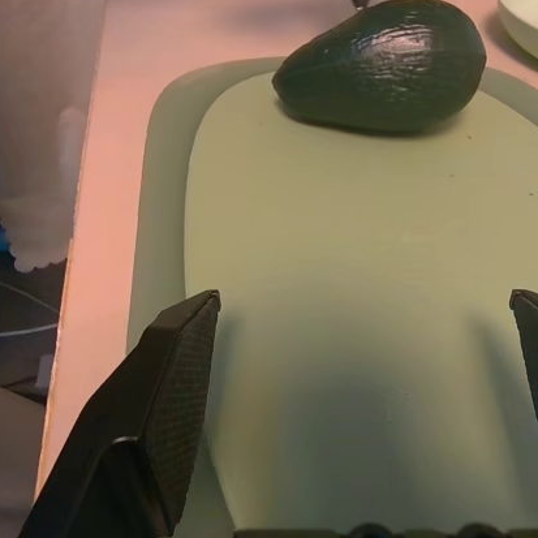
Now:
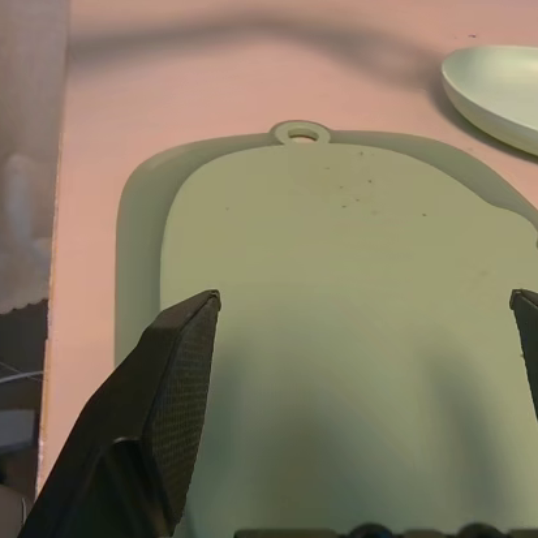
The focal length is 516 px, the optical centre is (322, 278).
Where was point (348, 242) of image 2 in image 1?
[385, 162]
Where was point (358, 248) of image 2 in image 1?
[396, 167]
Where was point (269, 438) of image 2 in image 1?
[288, 342]
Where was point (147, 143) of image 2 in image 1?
[183, 64]
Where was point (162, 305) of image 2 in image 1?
[187, 212]
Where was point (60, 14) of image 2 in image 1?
out of view
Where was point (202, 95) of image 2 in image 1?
[241, 21]
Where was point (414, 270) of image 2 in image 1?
[455, 190]
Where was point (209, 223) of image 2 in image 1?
[240, 138]
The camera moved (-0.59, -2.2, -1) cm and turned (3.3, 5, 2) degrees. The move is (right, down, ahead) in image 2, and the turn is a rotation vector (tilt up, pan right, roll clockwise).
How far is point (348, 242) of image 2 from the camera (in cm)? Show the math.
Same point in image 1: (385, 162)
Lens distortion: small
With the camera's turn undone = (385, 162) rotated by (-3.3, -5, -2) degrees = (336, 192)
Disparity in y = 192 - 242 = -50 px
Pixels from centre = 192 - 278 = -86 px
Depth = (focal length * move down - pixels from centre * move ahead) / disparity = (516 * (-2.2) - (-86) * (-1)) / (-50) = (-1135.2 - 86) / (-50) = -1221.2 / (-50) = 24.4 cm
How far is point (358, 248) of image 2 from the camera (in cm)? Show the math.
Same point in image 1: (396, 167)
Lens distortion: small
With the camera's turn undone = (396, 167) rotated by (-3.3, -5, -2) degrees = (347, 197)
Disparity in y = 197 - 248 = -51 px
Pixels from centre = 197 - 278 = -81 px
Depth = (focal length * move down - pixels from centre * move ahead) / disparity = (516 * (-2.2) - (-81) * (-1)) / (-51) = (-1135.2 - 81) / (-51) = -1216.2 / (-51) = 23.8 cm
